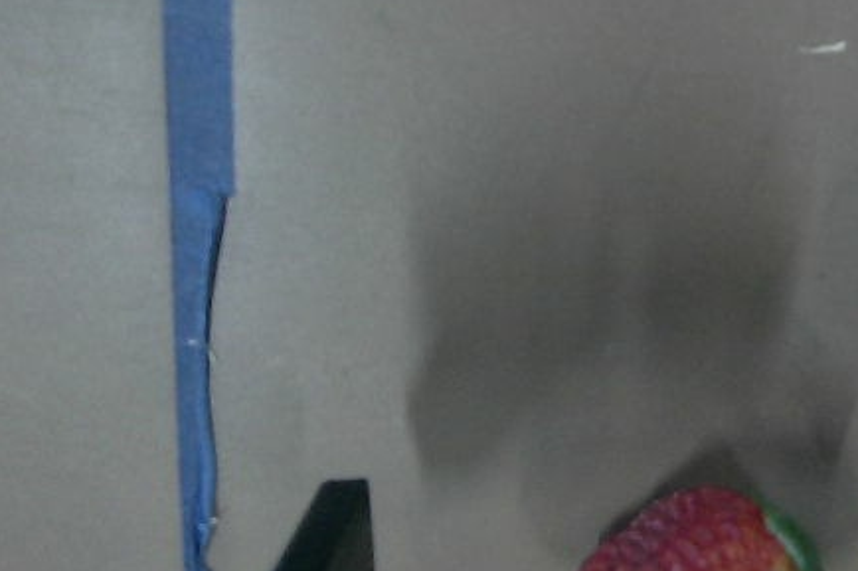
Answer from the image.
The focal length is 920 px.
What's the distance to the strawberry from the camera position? Maybe 13.7 cm.
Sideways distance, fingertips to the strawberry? 1.0 cm to the right, roughly.
